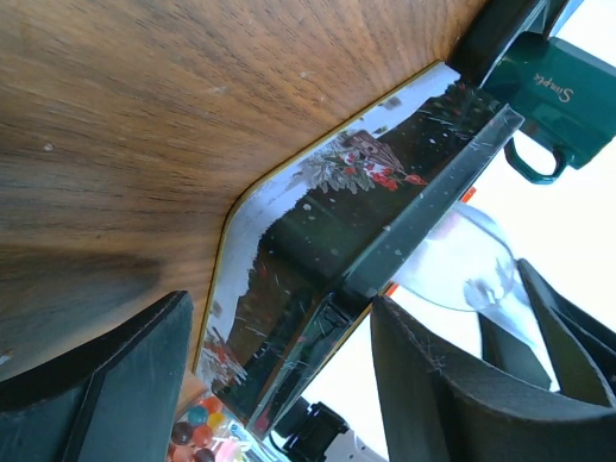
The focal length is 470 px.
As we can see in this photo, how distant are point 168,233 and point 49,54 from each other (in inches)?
2.87

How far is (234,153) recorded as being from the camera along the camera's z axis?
0.442 feet

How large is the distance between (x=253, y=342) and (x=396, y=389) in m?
0.094

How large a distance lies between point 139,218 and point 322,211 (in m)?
0.062

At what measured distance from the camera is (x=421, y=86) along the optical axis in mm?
224

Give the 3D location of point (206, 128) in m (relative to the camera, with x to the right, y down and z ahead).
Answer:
(-0.025, -0.025, 0.113)

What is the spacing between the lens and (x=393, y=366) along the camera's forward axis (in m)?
0.110

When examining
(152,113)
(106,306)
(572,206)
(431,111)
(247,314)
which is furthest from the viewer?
(572,206)

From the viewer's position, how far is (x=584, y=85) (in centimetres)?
36.2

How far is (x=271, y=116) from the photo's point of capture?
13.7 centimetres

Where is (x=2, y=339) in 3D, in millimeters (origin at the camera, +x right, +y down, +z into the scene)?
(-70, 25, 105)

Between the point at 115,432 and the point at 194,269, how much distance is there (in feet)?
0.287

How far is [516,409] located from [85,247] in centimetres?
9.3

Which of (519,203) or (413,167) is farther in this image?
(519,203)

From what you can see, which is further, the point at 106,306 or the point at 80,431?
the point at 106,306

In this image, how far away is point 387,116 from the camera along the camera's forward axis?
200 millimetres

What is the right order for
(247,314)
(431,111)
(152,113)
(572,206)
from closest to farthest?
(152,113) → (247,314) → (431,111) → (572,206)

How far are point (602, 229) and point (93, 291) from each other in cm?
90.2

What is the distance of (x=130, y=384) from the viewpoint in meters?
0.093

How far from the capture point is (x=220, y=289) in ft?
0.617

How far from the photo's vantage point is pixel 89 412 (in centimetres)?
7.5

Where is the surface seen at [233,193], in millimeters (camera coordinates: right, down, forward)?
(-24, -12, 152)
